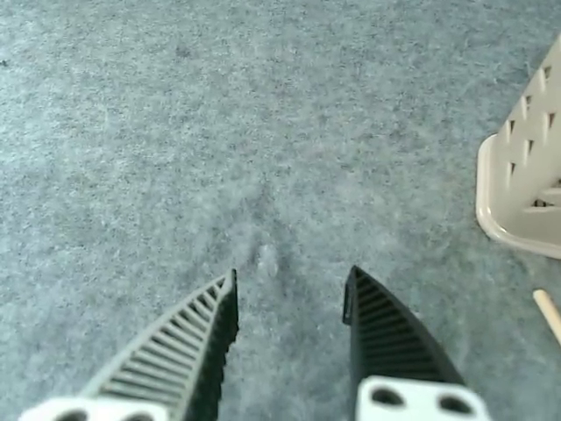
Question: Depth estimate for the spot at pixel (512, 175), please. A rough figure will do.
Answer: 0.18m.

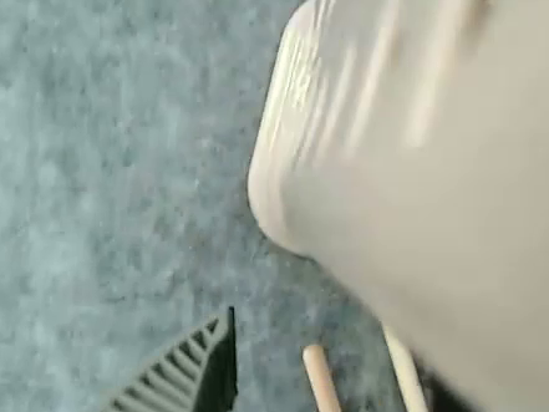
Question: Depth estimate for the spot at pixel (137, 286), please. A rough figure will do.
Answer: 0.14m.

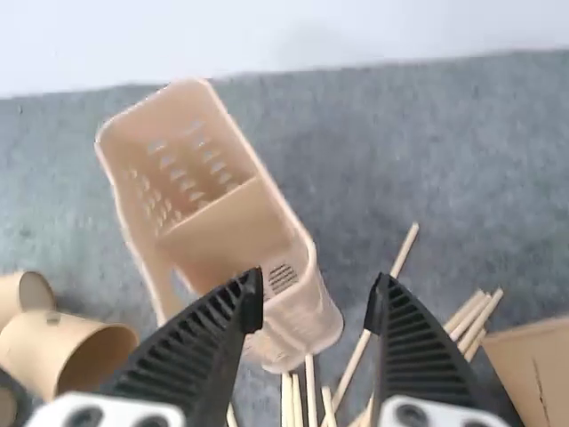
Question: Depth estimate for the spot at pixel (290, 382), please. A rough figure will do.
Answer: 0.30m.

